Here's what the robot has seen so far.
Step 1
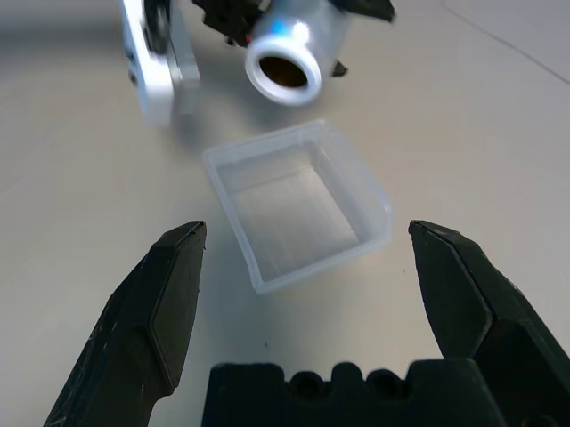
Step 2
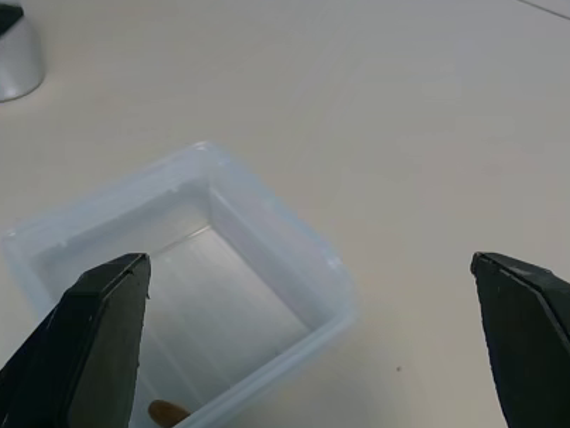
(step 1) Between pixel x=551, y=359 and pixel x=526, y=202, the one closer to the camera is pixel x=551, y=359.
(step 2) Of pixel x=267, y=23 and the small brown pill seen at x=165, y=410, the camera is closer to the small brown pill seen at x=165, y=410.
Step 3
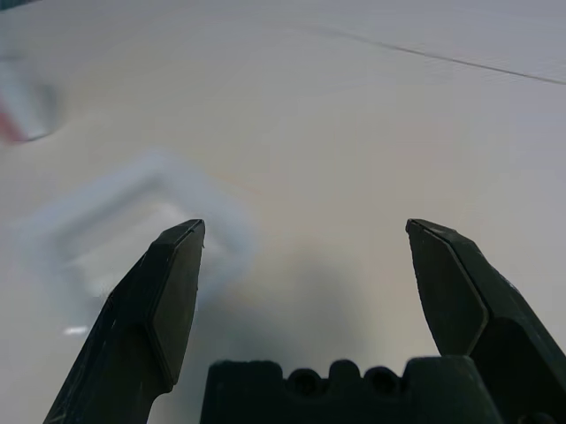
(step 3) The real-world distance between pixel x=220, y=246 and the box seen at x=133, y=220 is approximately 0.077 metres.
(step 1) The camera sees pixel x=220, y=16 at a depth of 0.238 metres.
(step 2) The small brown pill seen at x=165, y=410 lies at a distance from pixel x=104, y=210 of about 0.094 metres.
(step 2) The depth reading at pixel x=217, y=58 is 0.418 metres.
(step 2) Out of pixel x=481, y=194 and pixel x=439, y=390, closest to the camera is pixel x=439, y=390.
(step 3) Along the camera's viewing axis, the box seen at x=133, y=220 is 0.268 metres out.
